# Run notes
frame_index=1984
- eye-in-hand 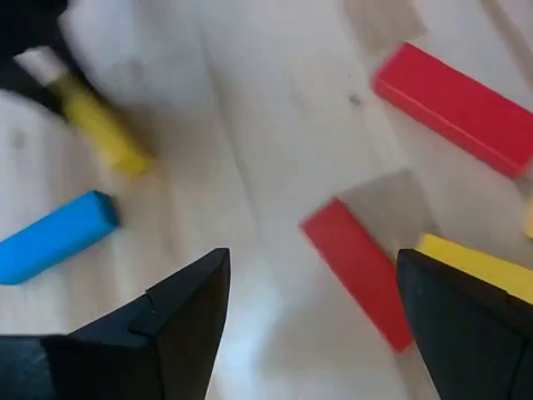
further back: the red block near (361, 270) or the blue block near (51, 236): the blue block
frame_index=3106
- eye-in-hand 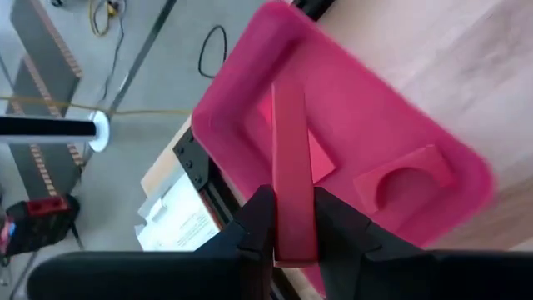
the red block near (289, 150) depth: 10 cm
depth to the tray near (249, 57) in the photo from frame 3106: 22 cm
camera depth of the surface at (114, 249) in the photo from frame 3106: 196 cm
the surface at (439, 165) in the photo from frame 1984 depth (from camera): 19 cm
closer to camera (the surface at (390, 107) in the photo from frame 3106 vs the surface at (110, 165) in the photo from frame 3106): the surface at (390, 107) in the photo from frame 3106
